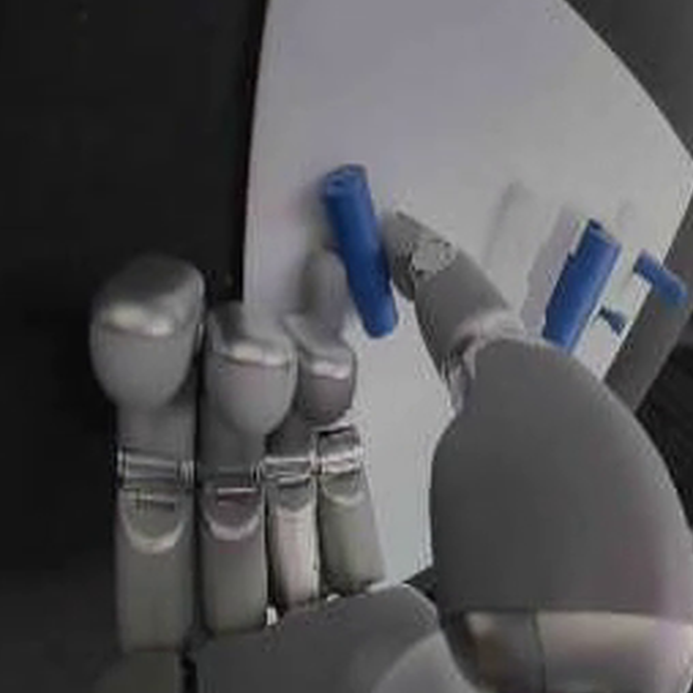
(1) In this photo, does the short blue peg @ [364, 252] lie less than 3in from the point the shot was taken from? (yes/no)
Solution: No.
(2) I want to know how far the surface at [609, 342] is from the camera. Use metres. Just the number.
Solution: 0.293
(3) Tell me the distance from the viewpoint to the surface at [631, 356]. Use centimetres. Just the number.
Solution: 38.5
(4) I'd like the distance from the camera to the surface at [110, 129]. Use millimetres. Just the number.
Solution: 83
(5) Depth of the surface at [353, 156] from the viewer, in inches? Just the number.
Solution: 4.4
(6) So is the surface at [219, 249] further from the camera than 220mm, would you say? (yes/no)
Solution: No.
